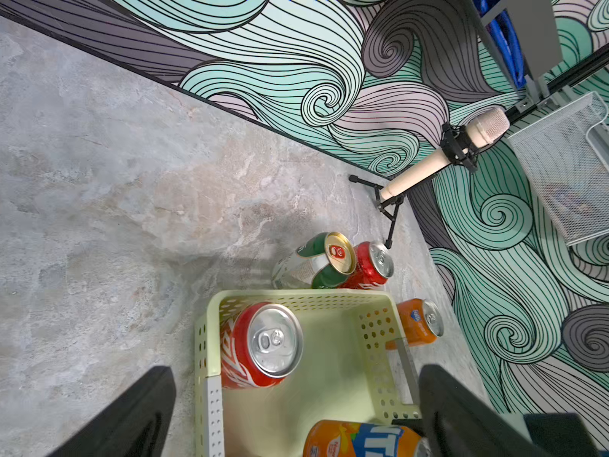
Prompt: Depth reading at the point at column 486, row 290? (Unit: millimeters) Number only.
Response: 735

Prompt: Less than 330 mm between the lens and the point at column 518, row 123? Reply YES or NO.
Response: NO

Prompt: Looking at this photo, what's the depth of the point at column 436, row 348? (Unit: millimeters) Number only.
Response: 587

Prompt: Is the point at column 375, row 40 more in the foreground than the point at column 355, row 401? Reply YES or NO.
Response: NO

